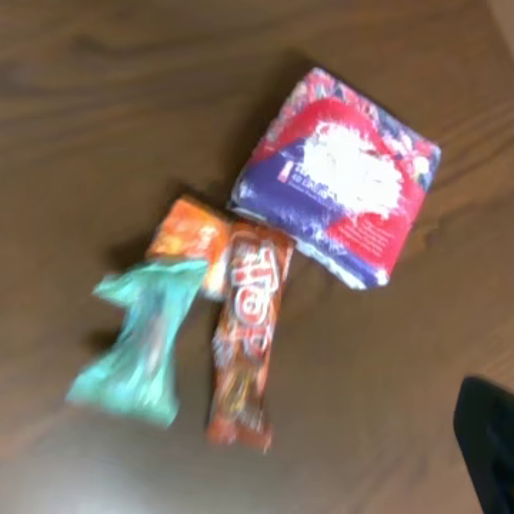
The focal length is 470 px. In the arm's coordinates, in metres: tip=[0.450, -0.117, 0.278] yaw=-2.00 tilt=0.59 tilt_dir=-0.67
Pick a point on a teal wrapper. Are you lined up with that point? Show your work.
Teal wrapper: pixel (136, 350)
Where the gripper would land: (157, 350)
Error right in the image ≈ -0.015 m
Error up in the image ≈ 0.000 m
Image right, in the arm's axes = (cos(yaw), sin(yaw)) = (cos(-2.00), sin(-2.00)) = (-0.416, -0.909)
Image up, in the arm's axes = (-sin(yaw), cos(yaw)) = (0.909, -0.416)
Move = error right × image right + error up × image up = -0.015 × (-0.416, -0.909) + 0.000 × (0.909, -0.416) = (0.006, 0.014) m
Goal = tip + move = (0.450, -0.117) + (0.006, 0.014) = (0.456, -0.103) m
Distance to move = √(0.006² + 0.014²) = 0.015 m
Lined up (within 0.02 m)? 0.015 < 0.02, so yes
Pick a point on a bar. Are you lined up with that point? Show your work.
Bar: pixel (243, 343)
Where the gripper would land: (157, 350)
Error right in the image ≈ 0.065 m
Error up in the image ≈ 0.004 m
Image right, in the arm's axes = (cos(yaw), sin(yaw)) = (cos(-2.00), sin(-2.00)) = (-0.416, -0.909)
Image up, in the arm's axes = (-sin(yaw), cos(yaw)) = (0.909, -0.416)
Move = error right × image right + error up × image up = 0.065 × (-0.416, -0.909) + 0.004 × (0.909, -0.416) = (-0.023, -0.061) m
Goal = tip + move = (0.450, -0.117) + (-0.023, -0.061) = (0.427, -0.178) m
Distance to move = √((-0.023)² + (-0.061)²) = 0.065 m
Lined up (within 0.02 m)? 0.065 ≥ 0.02, so no
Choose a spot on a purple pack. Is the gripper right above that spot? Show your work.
Purple pack: pixel (336, 180)
Where the gripper would land: (157, 350)
Error right in the image ≈ 0.128 m
Error up in the image ≈ 0.124 m
Image right, in the arm's axes = (cos(yaw), sin(yaw)) = (cos(-2.00), sin(-2.00)) = (-0.416, -0.909)
Image up, in the arm's axes = (-sin(yaw), cos(yaw)) = (0.909, -0.416)
Move = error right × image right + error up × image up = 0.128 × (-0.416, -0.909) + 0.124 × (0.909, -0.416) = (0.059, -0.168) m
Goal = tip + move = (0.450, -0.117) + (0.059, -0.168) = (0.509, -0.285) m
Distance to move = √(0.059² + (-0.168)²) = 0.178 m
Lined up (within 0.02 m)? 0.178 ≥ 0.02, so no
